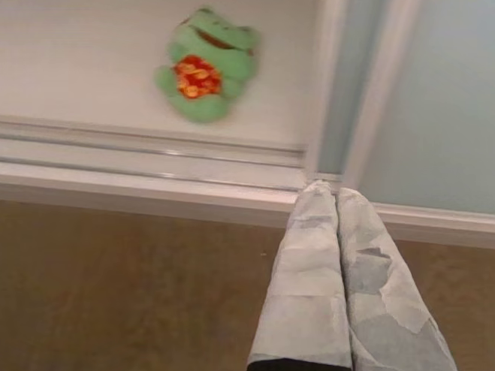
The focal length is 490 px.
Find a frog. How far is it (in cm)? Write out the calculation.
Location: (212, 67)
Edge pixels: (182, 114), (229, 22)
Size in pixels = sqrt((229 - 182)**2 + (114 - 22)**2) = 103 px
True size ~ 15.8 cm
Distance from the camera = focal length * true size / size in pixels = 490 * 15.8 / 103 = 75.2 cm
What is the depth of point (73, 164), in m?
0.715
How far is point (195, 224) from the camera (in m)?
0.757
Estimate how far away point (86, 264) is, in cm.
72.2
